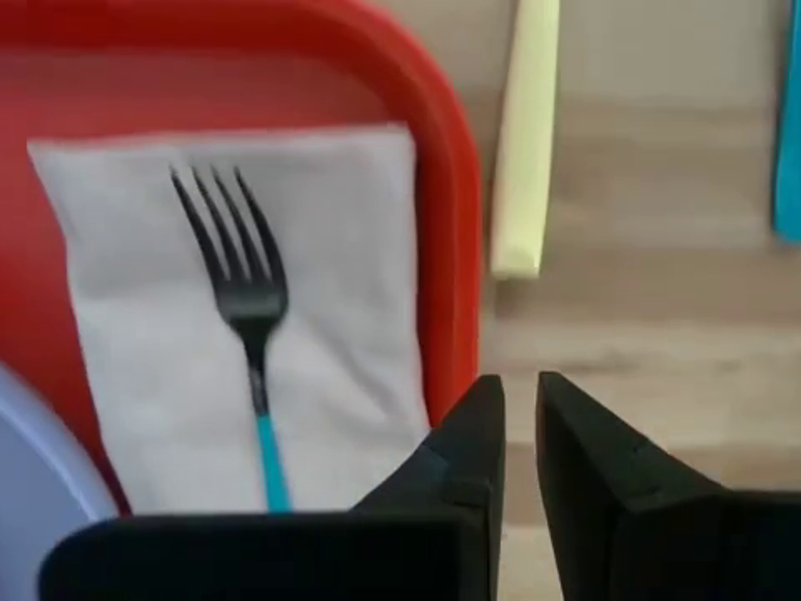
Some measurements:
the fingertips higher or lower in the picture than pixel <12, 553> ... higher
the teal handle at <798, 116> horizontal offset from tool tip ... 107mm to the right
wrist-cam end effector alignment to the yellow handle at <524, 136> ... 9mm to the right, then 45mm up
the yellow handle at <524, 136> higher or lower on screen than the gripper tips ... higher
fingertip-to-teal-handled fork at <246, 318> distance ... 123mm
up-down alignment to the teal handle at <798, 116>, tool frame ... 51mm up
